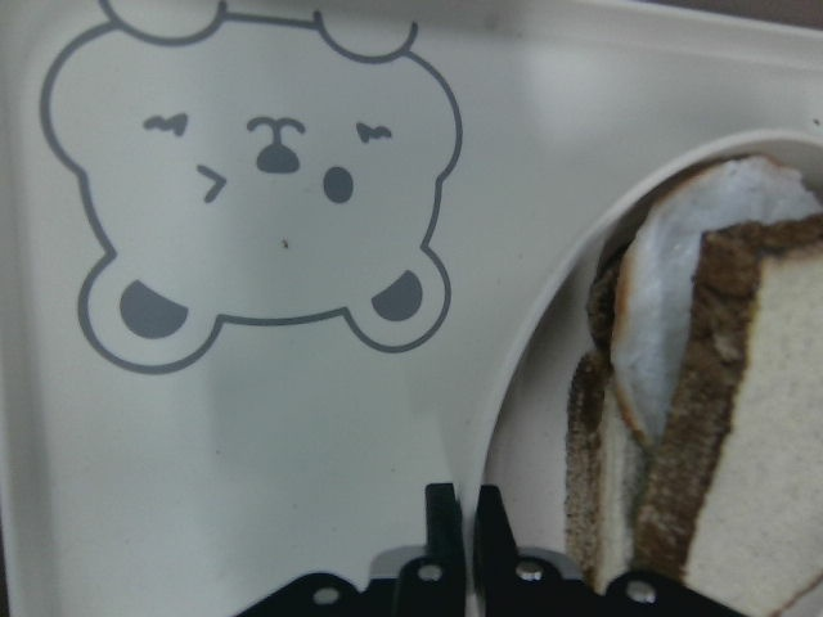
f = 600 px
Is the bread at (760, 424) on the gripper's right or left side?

right

